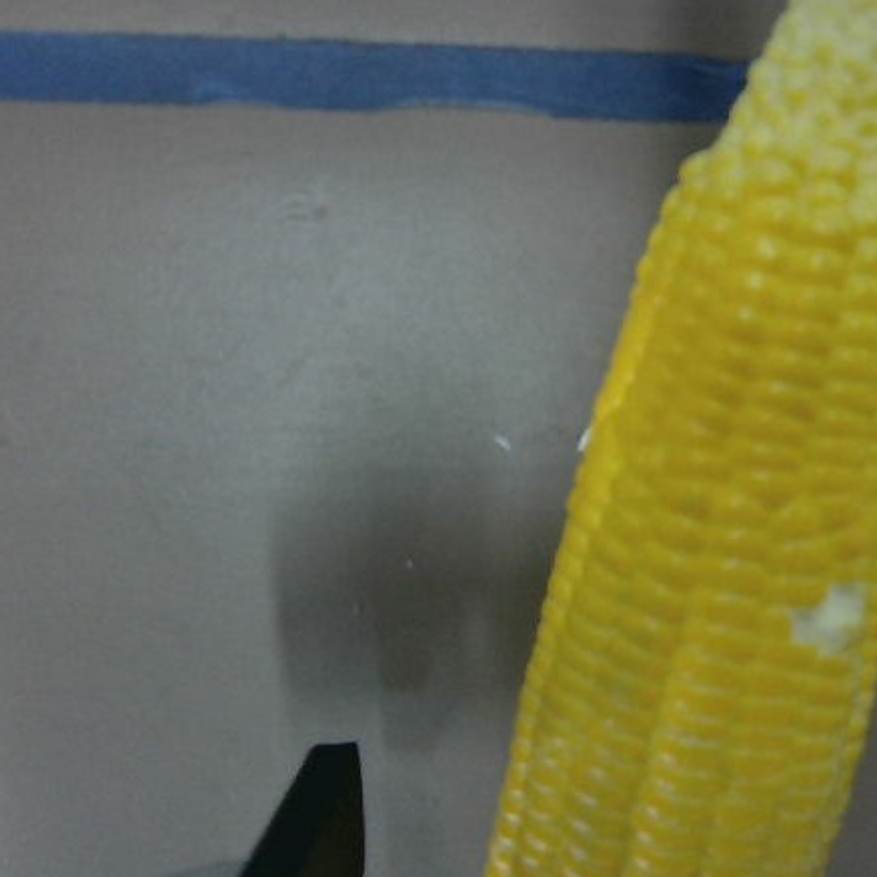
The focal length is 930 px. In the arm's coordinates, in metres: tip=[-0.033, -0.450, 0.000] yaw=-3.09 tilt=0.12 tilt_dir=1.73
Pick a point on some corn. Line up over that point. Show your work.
Corn: pixel (715, 617)
Spot straight below the gripper: (635, 762)
Gap right in the image ≈ 0.008 m
Gap up in the image ≈ 0.041 m
Image right, in the arm's axes = (cos(yaw), sin(yaw)) = (cos(-3.09), sin(-3.09)) = (-0.999, -0.052)
Image up, in the arm's axes = (-sin(yaw), cos(yaw)) = (0.052, -0.999)
Move = gap right × image right + gap up × image up = 0.008 × (-0.999, -0.052) + 0.041 × (0.052, -0.999) = (-0.006, -0.041) m
Target = tip + move = (-0.033, -0.450) + (-0.006, -0.041) = (-0.039, -0.491) m
Distance to move = √((-0.006)² + (-0.041)²) = 0.041 m
Lined up before the move (within 0.02 m)? 0.041 ≥ 0.02, so no
